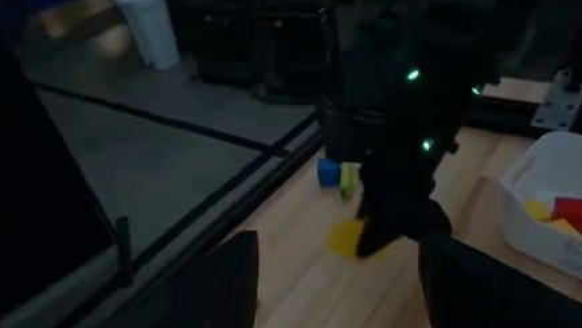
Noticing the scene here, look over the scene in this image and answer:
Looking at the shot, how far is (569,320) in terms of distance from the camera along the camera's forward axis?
0.200 feet

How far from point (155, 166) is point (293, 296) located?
2.083 metres

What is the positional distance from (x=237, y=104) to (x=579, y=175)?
2505 mm

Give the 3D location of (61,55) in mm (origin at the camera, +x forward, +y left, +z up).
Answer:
(4377, 2273, 1069)

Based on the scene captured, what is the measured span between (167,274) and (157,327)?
49.2 centimetres

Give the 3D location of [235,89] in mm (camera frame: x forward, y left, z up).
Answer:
(3074, 383, 520)

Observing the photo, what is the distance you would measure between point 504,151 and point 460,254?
0.604 m

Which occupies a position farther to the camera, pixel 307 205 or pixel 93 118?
pixel 93 118

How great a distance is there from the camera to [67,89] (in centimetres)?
364.1

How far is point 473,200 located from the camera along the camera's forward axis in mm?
552

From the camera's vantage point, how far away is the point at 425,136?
389 mm

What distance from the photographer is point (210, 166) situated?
2.318 meters

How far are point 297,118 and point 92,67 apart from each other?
237.6cm

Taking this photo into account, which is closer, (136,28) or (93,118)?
(93,118)

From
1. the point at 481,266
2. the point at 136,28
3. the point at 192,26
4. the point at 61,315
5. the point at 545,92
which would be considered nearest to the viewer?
the point at 481,266

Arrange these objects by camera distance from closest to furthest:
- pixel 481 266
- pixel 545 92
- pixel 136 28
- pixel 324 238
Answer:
pixel 481 266 → pixel 324 238 → pixel 545 92 → pixel 136 28

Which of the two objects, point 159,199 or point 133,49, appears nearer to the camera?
point 159,199

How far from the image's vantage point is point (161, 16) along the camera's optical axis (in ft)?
11.220

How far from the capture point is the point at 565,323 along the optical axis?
0.060 metres

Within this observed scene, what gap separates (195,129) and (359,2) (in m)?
1.724

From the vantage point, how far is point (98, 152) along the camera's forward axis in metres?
2.655

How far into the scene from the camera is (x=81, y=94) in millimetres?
3508

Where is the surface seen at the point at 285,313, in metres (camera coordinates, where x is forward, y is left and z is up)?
(0.464, 0.006, -0.161)
